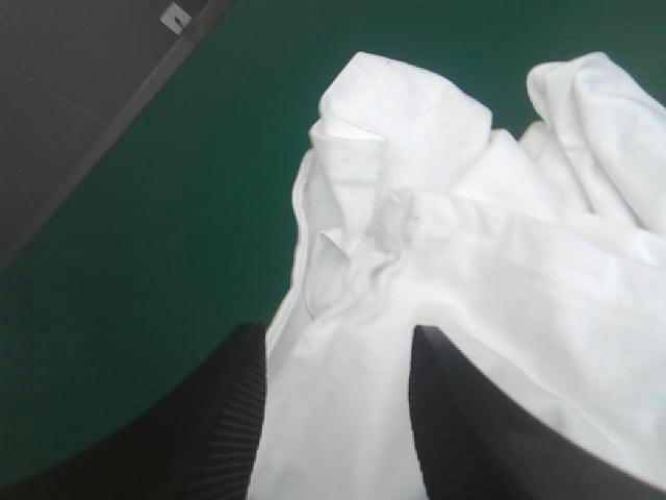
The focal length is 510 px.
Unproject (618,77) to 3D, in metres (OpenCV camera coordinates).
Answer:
(0.140, -0.072, 0.253)

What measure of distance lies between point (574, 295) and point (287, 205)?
0.193 m

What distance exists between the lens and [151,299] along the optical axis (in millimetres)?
391

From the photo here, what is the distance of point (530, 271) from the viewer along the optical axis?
0.229 metres

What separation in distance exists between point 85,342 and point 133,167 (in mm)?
161

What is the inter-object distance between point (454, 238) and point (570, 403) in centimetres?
8.6

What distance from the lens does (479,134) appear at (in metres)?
0.271

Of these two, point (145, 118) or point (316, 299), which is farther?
point (145, 118)

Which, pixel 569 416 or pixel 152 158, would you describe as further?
pixel 152 158

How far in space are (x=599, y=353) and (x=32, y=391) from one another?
1.398 feet

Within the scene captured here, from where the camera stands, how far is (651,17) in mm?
266

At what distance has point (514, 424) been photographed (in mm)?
79

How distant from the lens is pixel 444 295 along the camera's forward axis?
9.77 inches

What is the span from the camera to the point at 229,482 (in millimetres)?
88

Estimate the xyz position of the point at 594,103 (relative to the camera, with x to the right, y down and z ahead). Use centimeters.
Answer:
(12.6, -5.9, 24.9)

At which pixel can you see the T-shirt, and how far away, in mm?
(468, 260), 247 mm

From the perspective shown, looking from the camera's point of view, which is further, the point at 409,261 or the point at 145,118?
the point at 145,118

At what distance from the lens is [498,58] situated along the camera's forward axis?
0.996 feet
